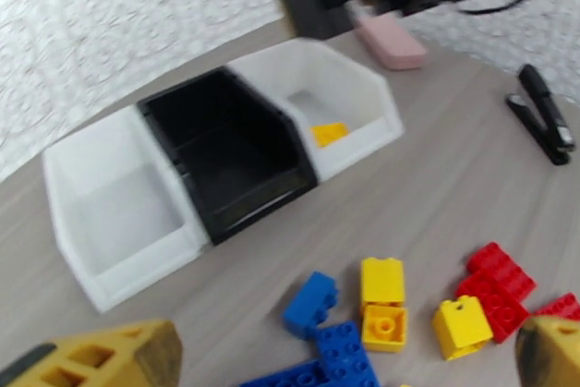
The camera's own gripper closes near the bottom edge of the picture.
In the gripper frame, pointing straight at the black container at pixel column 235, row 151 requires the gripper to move down.
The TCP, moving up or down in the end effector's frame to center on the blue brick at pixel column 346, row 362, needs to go 160 mm down.
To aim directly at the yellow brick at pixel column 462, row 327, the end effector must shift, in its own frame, down.
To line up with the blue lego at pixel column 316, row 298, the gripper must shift left.
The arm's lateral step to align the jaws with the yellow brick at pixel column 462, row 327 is 90 mm to the right.
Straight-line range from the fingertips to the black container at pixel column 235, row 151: 366 mm.
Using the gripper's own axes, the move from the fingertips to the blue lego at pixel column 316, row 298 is 20 mm to the left, 134 mm down and 139 mm forward.
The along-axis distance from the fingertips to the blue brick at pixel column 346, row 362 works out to 97 mm.
